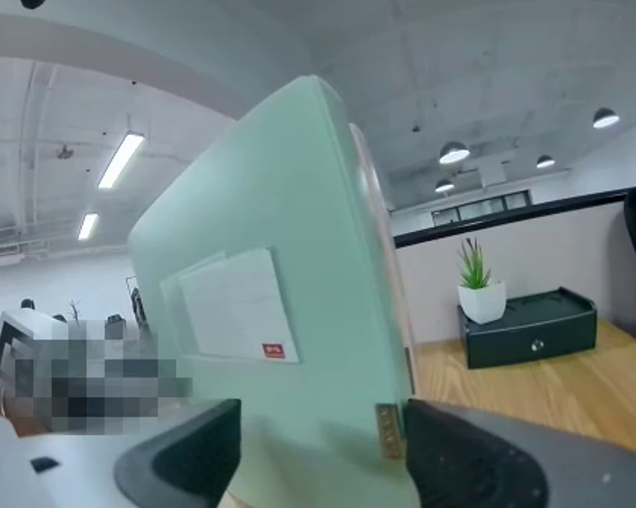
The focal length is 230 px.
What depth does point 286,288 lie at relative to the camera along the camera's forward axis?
0.306 feet

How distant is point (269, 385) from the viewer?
99 mm

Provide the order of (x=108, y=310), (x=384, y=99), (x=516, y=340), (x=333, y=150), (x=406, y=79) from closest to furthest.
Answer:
(x=333, y=150) → (x=516, y=340) → (x=406, y=79) → (x=384, y=99) → (x=108, y=310)

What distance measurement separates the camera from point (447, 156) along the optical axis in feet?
10.840

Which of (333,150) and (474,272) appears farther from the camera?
(474,272)

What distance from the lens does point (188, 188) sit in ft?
0.375

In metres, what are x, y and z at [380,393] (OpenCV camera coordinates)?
(0.024, 0.054, 0.077)

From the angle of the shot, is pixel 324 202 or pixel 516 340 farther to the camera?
pixel 516 340

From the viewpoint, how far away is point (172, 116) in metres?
2.744

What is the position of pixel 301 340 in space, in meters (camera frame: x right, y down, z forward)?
(-0.007, 0.036, 0.091)

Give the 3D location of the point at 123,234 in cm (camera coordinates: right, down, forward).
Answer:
(-457.6, -59.6, 450.4)

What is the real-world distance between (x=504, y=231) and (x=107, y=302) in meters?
6.063

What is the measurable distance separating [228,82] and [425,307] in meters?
1.588

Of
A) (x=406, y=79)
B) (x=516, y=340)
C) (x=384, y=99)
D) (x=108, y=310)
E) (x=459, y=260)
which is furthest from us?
(x=108, y=310)

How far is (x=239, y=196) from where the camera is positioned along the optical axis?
101 millimetres

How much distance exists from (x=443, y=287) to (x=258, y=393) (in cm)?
48.2

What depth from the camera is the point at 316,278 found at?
3.39 inches

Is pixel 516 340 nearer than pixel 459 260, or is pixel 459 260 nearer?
pixel 516 340

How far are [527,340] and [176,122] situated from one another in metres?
4.120

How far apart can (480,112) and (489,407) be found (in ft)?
17.984

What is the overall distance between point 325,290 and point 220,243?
0.188ft

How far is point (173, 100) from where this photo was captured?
8.275 ft

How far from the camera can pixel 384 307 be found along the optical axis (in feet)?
0.255
